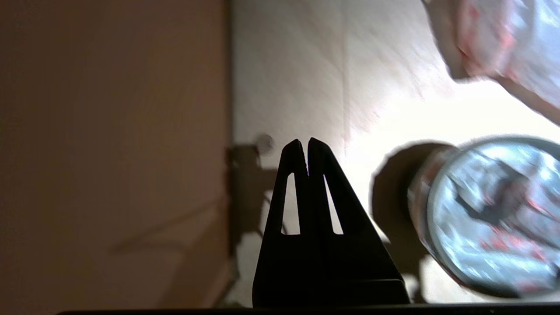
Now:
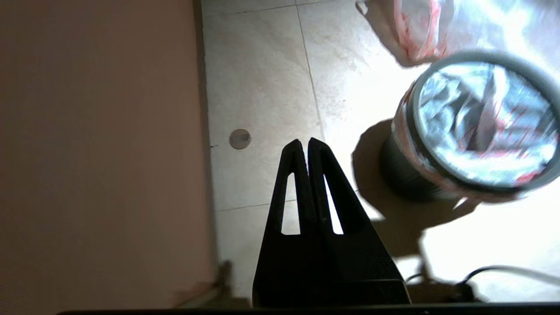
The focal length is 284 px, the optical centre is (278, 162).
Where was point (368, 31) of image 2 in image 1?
[424, 27]
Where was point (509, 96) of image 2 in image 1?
[551, 184]
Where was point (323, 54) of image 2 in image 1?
[364, 54]
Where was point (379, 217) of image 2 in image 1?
[387, 239]
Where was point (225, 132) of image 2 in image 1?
[249, 135]
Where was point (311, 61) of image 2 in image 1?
[348, 61]
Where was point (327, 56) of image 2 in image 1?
[367, 56]
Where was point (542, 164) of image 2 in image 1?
[554, 277]
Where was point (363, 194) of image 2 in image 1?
[376, 216]
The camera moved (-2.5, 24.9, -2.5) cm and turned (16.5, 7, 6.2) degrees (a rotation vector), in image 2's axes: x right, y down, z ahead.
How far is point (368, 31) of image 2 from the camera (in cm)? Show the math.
Match in image 1: (424, 27)
Lens distortion: small
Corrected for the turn = (424, 27) rotated by (-16.5, -7, -6.2) degrees = (363, 110)
Disparity in y = 110 - 31 = 79 px
Pixels from centre = 110 - 162 = -52 px
Depth = (focal length * move down - pixels from centre * move ahead) / disparity = (284 * 24.9 - (-52) * (-2.5)) / 79 = (7071.6 - 130) / 79 = 6941.6 / 79 = 87.9 cm
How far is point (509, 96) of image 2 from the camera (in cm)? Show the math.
Match in image 1: (551, 184)
Lens distortion: small
Corrected for the turn = (551, 184) rotated by (-16.5, -7, -6.2) degrees = (507, 236)
Disparity in y = 236 - 96 = 140 px
Pixels from centre = 236 - 162 = 74 px
Depth = (focal length * move down - pixels from centre * move ahead) / disparity = (284 * 24.9 - 74 * (-2.5)) / 140 = (7071.6 - (-185)) / 140 = 7256.6 / 140 = 51.8 cm
